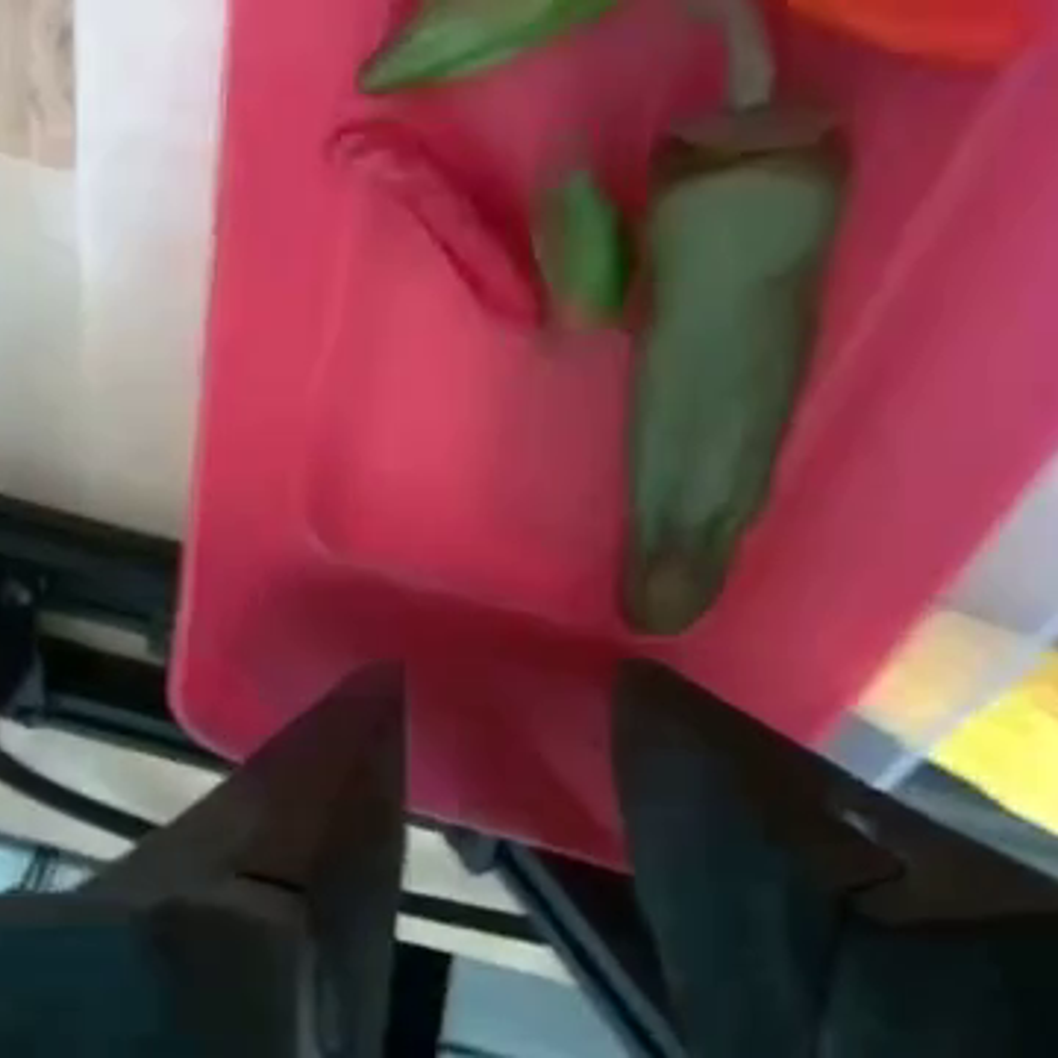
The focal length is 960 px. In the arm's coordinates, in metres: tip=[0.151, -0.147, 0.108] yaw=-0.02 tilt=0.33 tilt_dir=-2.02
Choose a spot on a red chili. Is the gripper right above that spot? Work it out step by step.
Red chili: pixel (442, 218)
Spot straight below the gripper: (543, 320)
Offset right in the image ~ -0.020 m
Offset up in the image ~ 0.021 m
Image right, in the arm's axes = (cos(yaw), sin(yaw)) = (cos(-0.02), sin(-0.02)) = (1.000, -0.020)
Image up, in the arm's axes = (-sin(yaw), cos(yaw)) = (0.020, 1.000)
Move = offset right * image right + offset up * image up = -0.020 * (1.000, -0.020) + 0.021 * (0.020, 1.000) = (-0.020, 0.021) m
Target = tip + move = (0.151, -0.147) + (-0.020, 0.021) = (0.131, -0.126) m
Distance to move = sqrt((-0.020)**2 + 0.021**2) = 0.029 m
Lined up (within 0.02 m)? 0.029 >= 0.02, so no
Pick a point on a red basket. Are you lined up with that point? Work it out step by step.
Red basket: pixel (442, 442)
Spot straight below the gripper: (543, 320)
Offset right in the image ~ -0.022 m
Offset up in the image ~ -0.038 m
Image right, in the arm's axes = (cos(yaw), sin(yaw)) = (cos(-0.02), sin(-0.02)) = (1.000, -0.020)
Image up, in the arm's axes = (-sin(yaw), cos(yaw)) = (0.020, 1.000)
Move = offset right * image right + offset up * image up = -0.022 * (1.000, -0.020) + (-0.038) * (0.020, 1.000) = (-0.023, -0.038) m
Target = tip + move = (0.151, -0.147) + (-0.023, -0.038) = (0.128, -0.185) m
Distance to move = sqrt((-0.023)**2 + (-0.038)**2) = 0.044 m
Lined up (within 0.02 m)? 0.044 >= 0.02, so no
